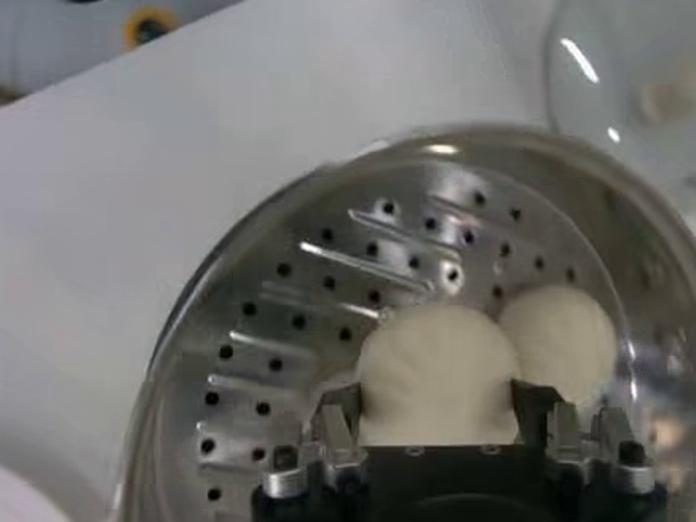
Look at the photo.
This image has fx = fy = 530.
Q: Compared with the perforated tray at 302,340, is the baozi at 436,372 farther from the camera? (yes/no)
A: no
